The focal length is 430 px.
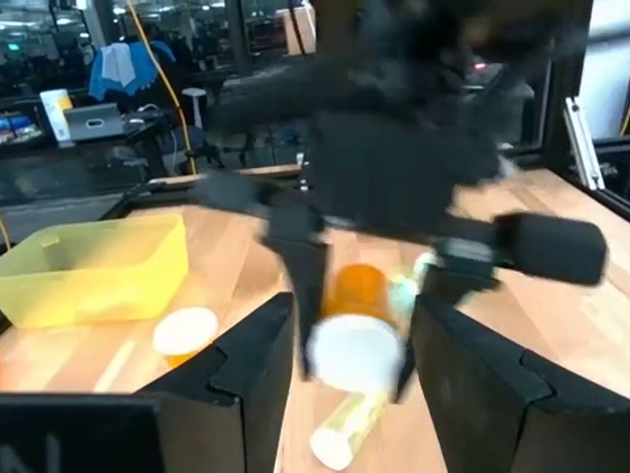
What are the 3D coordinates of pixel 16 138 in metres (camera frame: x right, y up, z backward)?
(-1.529, 0.501, -2.167)

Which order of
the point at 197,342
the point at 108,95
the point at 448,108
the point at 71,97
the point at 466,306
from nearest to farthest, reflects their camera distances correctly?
the point at 448,108, the point at 197,342, the point at 466,306, the point at 71,97, the point at 108,95

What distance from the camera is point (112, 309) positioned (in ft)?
1.503

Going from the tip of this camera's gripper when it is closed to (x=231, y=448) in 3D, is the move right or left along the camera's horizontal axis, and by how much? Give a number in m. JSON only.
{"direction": "left", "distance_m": 0.022}

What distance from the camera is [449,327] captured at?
0.083 metres

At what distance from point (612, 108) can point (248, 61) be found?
3320 mm

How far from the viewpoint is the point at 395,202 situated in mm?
162

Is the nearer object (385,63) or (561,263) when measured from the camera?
(385,63)

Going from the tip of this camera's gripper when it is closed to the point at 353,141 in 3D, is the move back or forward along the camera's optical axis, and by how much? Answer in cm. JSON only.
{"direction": "forward", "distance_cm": 5.2}

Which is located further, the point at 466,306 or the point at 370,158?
the point at 466,306

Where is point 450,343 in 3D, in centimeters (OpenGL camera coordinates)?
(2.6, -2.0, -8.1)

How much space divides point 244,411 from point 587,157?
30.69 inches

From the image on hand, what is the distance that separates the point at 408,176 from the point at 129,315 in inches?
15.82

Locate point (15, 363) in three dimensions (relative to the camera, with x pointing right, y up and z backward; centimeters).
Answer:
(-30.1, -12.7, -42.3)

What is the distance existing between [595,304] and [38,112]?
2.570 meters

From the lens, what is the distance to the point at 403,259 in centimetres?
52.8

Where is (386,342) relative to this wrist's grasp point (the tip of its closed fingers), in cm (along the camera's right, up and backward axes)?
(2.5, -3.2, -10.0)

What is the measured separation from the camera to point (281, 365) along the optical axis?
0.278 feet

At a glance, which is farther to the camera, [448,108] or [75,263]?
[75,263]

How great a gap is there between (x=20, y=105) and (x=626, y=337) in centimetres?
281.7

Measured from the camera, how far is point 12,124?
2.290m

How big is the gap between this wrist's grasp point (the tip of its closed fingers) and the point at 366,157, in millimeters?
73

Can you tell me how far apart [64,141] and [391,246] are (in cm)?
209.1

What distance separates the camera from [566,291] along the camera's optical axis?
0.432 meters

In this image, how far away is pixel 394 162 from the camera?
0.160m

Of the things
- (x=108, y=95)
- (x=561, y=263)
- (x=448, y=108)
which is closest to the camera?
(x=448, y=108)

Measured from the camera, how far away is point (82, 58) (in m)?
3.256
